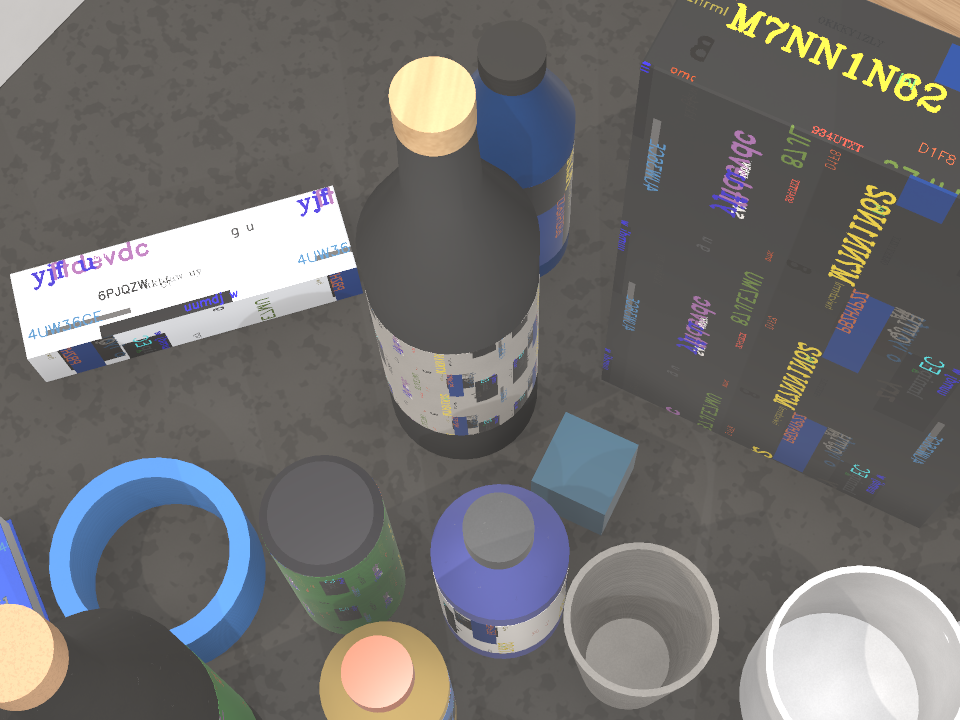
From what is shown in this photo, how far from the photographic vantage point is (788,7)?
1.780ft

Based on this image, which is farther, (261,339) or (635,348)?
(261,339)

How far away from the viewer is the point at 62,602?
745 mm

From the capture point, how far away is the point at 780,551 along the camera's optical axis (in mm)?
793

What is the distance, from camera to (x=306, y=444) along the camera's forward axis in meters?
0.820

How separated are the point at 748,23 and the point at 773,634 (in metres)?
0.278

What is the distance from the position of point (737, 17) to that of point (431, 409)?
0.894 ft

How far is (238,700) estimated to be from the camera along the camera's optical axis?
694 millimetres

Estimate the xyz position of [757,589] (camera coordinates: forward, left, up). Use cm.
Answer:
(78.7, -13.7, -11.3)

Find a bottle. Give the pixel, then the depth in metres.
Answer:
(386, 676), 0.659 metres

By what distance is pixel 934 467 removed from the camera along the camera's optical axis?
0.718 m

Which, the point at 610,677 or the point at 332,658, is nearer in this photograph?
the point at 332,658

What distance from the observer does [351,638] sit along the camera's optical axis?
2.279 feet

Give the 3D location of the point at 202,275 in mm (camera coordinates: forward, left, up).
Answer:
(816, 142, 43)

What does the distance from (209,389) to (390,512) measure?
0.117 m

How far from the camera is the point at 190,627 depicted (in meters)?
0.739

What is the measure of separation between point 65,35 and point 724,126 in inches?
19.57

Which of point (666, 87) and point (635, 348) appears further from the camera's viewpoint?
point (635, 348)
